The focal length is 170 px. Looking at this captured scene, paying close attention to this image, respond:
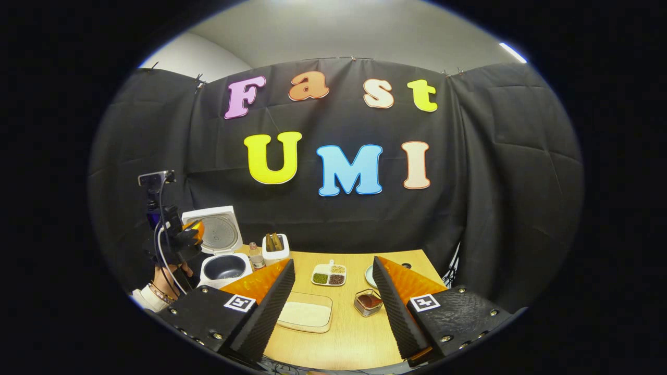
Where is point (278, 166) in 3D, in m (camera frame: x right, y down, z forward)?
(-0.307, -0.150, 0.859)

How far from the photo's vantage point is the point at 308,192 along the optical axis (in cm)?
90.8

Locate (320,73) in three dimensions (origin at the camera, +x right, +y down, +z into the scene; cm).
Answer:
(-8.6, -77.2, 74.7)

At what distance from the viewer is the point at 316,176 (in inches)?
34.95

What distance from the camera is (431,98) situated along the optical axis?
2.607ft

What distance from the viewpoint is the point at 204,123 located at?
739mm

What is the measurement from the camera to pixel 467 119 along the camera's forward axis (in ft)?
2.42

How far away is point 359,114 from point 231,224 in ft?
2.85

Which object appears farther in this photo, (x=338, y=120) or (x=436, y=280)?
(x=338, y=120)

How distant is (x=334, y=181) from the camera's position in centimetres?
89.9

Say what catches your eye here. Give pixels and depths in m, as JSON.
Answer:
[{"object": "holder", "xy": [274, 250], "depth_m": 0.686}]

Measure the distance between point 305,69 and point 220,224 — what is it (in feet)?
3.37

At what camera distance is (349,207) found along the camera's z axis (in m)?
0.93

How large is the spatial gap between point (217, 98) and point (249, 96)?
0.26m

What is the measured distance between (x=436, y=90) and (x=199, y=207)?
72.32 inches

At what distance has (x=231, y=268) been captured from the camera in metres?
0.57

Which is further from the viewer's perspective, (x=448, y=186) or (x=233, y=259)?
(x=448, y=186)

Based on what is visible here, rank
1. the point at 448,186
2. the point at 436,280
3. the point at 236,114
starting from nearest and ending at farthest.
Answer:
the point at 436,280, the point at 236,114, the point at 448,186
